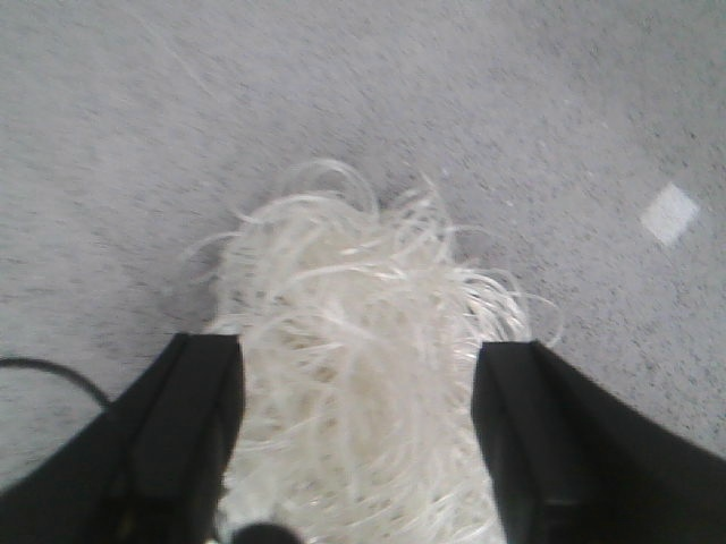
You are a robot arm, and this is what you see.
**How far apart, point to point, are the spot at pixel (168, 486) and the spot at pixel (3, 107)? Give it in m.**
Roughly 0.324 m.

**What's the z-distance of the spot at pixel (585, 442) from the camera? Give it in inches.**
Roughly 3.2 in.

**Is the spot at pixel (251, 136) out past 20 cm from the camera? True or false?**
True.

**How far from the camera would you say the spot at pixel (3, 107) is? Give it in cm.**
Roughly 31.9 cm.

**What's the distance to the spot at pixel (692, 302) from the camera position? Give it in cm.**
Roughly 35.6 cm.

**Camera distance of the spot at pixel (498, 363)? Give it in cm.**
Roughly 10.3 cm.

